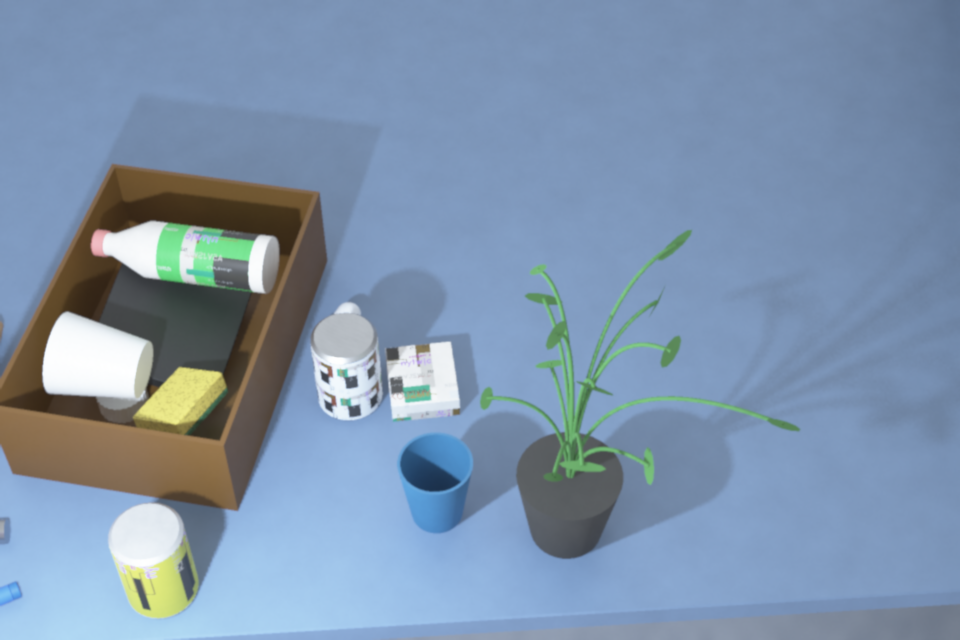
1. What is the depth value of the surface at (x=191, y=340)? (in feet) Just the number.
5.6
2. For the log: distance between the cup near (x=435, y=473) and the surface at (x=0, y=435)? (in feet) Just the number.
1.5
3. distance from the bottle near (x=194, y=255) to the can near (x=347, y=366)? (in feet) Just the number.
0.7
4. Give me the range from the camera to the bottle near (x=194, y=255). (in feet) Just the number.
5.5
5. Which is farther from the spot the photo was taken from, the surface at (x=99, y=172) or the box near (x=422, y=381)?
surface at (x=99, y=172)
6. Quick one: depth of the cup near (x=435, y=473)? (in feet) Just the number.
5.3
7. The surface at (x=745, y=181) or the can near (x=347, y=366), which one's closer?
can near (x=347, y=366)
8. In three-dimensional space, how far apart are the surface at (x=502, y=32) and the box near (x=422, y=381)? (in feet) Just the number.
2.2
